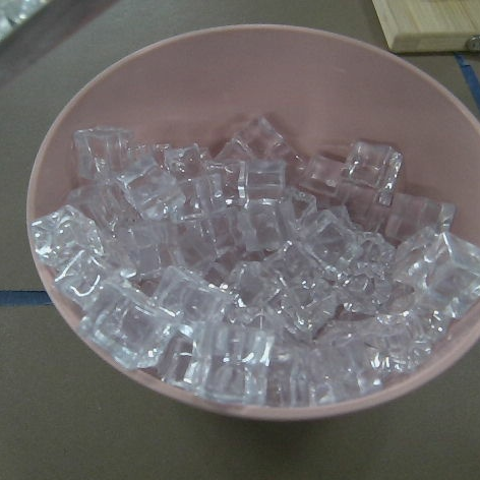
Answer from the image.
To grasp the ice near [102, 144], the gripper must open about 2.5cm.
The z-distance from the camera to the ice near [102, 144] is 23.3cm.
